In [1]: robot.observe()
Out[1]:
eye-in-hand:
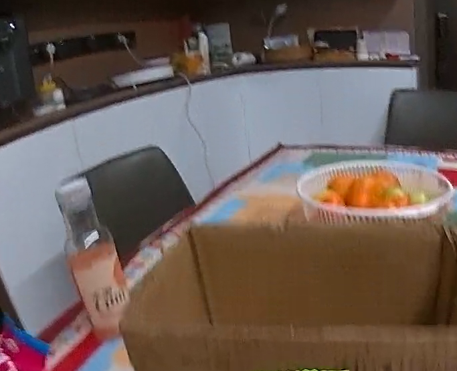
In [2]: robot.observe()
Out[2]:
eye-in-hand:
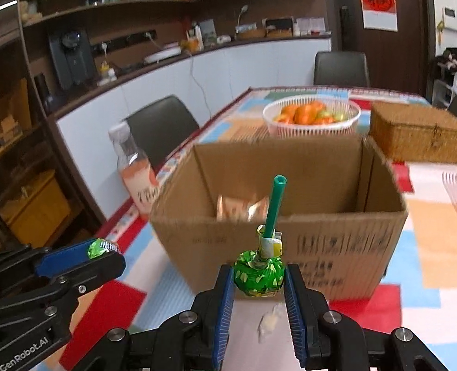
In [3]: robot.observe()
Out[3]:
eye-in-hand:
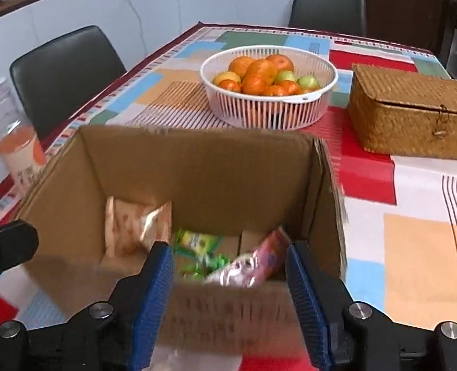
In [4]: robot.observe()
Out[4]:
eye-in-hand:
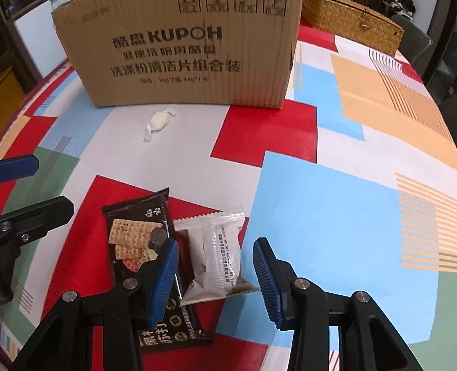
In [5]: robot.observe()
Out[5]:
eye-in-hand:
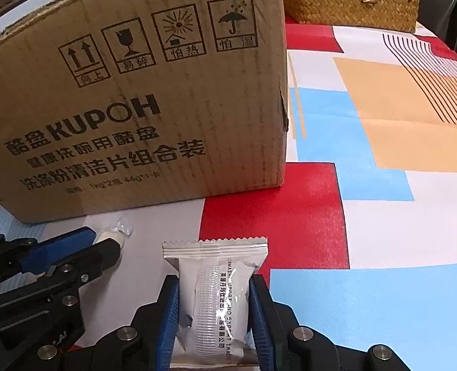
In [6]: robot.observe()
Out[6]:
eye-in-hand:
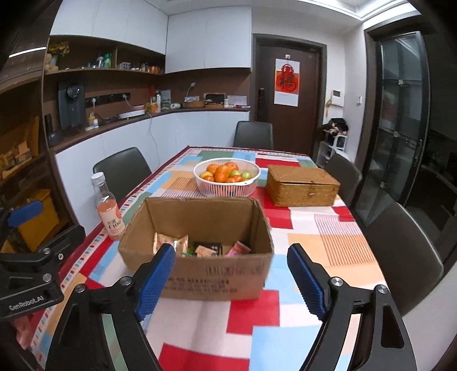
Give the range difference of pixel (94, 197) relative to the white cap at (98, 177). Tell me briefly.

By about 0.56 m.

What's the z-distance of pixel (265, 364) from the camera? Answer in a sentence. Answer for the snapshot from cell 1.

That's 0.22 m.

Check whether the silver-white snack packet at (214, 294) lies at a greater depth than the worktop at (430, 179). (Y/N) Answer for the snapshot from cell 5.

N

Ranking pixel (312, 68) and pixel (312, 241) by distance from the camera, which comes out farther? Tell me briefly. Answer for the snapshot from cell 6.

Farther: pixel (312, 68)

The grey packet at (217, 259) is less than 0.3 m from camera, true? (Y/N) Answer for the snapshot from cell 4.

Y

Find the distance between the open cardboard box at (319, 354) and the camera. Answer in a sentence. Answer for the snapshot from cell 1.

The open cardboard box at (319, 354) sits about 0.21 m away.

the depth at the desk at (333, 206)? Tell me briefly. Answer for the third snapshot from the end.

0.17 m, roughly.

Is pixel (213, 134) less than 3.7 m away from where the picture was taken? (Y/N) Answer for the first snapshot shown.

Y

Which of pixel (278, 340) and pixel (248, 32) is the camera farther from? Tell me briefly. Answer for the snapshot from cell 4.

Pixel (248, 32).

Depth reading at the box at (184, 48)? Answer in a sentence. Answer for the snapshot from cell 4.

The depth is 0.16 m.

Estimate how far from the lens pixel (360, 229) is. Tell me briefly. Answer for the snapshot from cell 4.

Approximately 0.16 m.

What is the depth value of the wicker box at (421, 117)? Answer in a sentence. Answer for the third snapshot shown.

Its depth is about 0.43 m.

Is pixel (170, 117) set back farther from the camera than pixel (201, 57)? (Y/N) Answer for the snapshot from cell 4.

Y

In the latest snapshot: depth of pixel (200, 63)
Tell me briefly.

Roughly 1.55 m from the viewpoint.

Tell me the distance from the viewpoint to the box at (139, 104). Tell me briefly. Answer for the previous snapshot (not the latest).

Roughly 0.12 m.

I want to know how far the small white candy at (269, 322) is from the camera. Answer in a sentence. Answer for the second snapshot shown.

It's 0.25 m away.

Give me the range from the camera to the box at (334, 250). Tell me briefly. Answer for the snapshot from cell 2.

About 0.19 m.

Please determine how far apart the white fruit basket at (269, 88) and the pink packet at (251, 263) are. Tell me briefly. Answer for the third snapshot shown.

About 0.30 m apart.

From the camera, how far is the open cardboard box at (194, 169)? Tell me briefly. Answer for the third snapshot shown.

About 0.31 m.

